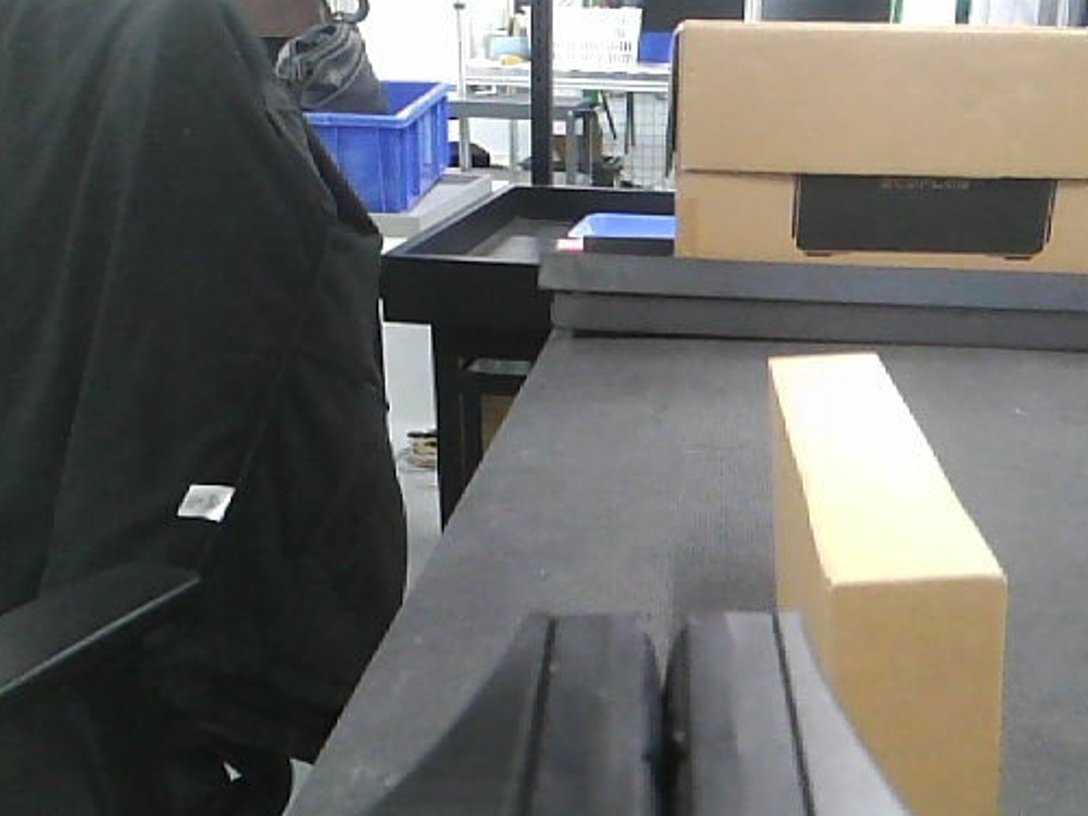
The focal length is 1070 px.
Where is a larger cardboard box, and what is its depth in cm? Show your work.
Pixel: (930, 144)
Edge pixels: (925, 264), (934, 29)
Apparent size = √((934 − 925)² + (264 − 29)²) = 235 px
Actual size ≈ 21.8 cm
Distance from the camera = focal length × actual size / apparent size = 1070 × 21.8 / 235 = 99.3 cm
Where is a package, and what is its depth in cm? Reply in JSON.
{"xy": [882, 553], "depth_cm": 33.8}
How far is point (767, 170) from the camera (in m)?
1.016
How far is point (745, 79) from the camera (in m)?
0.989
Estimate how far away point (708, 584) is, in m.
0.611
